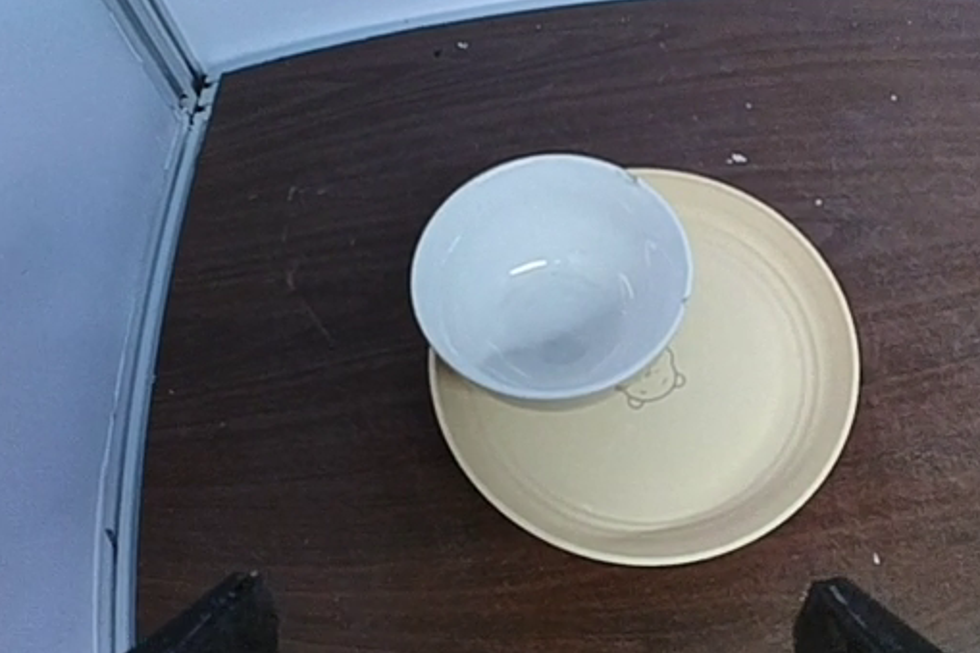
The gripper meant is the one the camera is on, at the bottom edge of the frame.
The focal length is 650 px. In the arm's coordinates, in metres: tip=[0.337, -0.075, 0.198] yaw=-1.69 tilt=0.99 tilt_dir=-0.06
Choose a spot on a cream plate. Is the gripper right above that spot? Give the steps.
Cream plate: pixel (699, 455)
Going straight down, the gripper lands at: (576, 642)
Gap right in the picture ≈ 0.058 m
Gap up in the picture ≈ 0.081 m
Picture right, in the arm's axes = (cos(yaw), sin(yaw)) = (cos(-1.69), sin(-1.69)) = (-0.119, -0.993)
Picture up, in the arm's axes = (-sin(yaw), cos(yaw)) = (0.993, -0.119)
Move = gap right × picture right + gap up × picture up = 0.058 × (-0.119, -0.993) + 0.081 × (0.993, -0.119) = (0.074, -0.067) m
Target = tip + move = (0.337, -0.075) + (0.074, -0.067) = (0.411, -0.142) m
Length of the move = √(0.074² + (-0.067)²) = 0.100 m
Lined up (within 0.02 m)? 0.100 ≥ 0.02, so no
